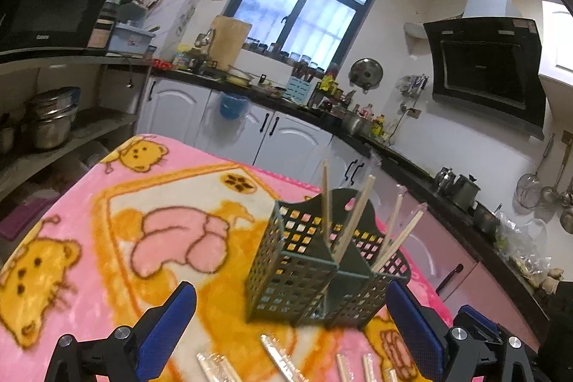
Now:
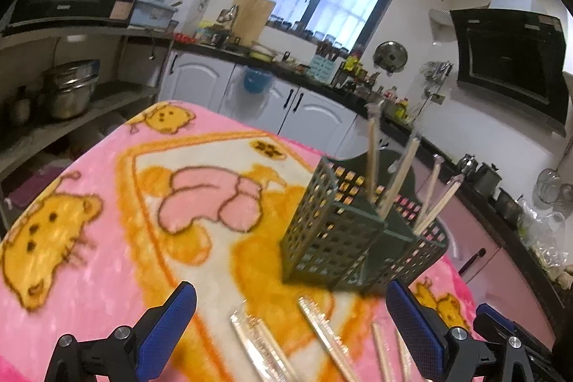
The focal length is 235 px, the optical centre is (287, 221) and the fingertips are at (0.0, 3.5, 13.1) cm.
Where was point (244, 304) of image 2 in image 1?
[209, 343]
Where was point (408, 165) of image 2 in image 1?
[365, 201]
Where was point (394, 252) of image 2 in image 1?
[353, 288]
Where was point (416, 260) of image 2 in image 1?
[378, 293]
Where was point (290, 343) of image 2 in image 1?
[252, 378]
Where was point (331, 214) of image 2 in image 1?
[281, 262]
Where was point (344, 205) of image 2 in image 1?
[293, 252]
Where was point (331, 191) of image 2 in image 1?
[280, 240]
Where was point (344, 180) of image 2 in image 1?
[301, 221]
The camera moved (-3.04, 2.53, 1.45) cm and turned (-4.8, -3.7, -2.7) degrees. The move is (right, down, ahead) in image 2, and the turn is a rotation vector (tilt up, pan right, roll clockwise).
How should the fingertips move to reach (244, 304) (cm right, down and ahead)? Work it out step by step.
Match in image 1: (209, 343)
Lens distortion: too large to triangulate
Depth by eye ≈ 20.4 cm
Right of the camera ≈ -4.0 cm
Down from the camera ≈ 7.6 cm
Offset = (right, down, depth) - fingertips = (-4.0, 7.6, 20.4) - (0.0, 3.5, 13.1) = (-4.0, 4.1, 7.3) cm
Between the fingers? no
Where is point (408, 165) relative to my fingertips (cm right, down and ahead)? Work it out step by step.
Match in image 1: (365, 201)
Lens distortion: too large to triangulate
Depth by eye ≈ 23.2 cm
Right of the camera ≈ 13.6 cm
Down from the camera ≈ -6.3 cm
Offset = (right, down, depth) - fingertips = (13.6, -6.3, 23.2) - (0.0, 3.5, 13.1) = (13.6, -9.8, 10.1) cm
Between the fingers? no
